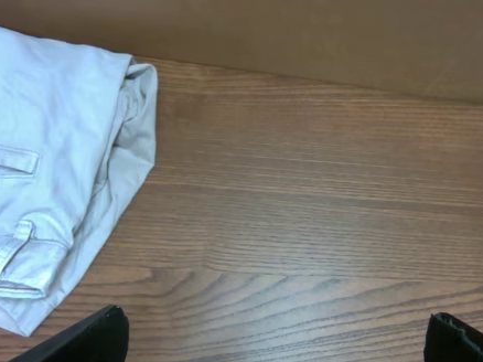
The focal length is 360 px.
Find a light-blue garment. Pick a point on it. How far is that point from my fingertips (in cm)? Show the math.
Where the fingertips would meet: at (275, 326), depth: about 9.5 cm
Light-blue garment: at (41, 103), depth: about 30.9 cm
Forward = object depth - fingertip depth = 30.9 - 9.5 = 21.4 cm
Right of the fingertips: about -20.6 cm
Down from the fingertips: about -11.8 cm
Total distance = sqrt(forward^2 + right^2 + down^2) = sqrt(21.4^2 + (-20.6)^2 + (-11.8)^2) = 32.0 cm
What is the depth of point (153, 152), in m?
0.373
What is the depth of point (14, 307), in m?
0.290
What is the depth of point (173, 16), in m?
0.370
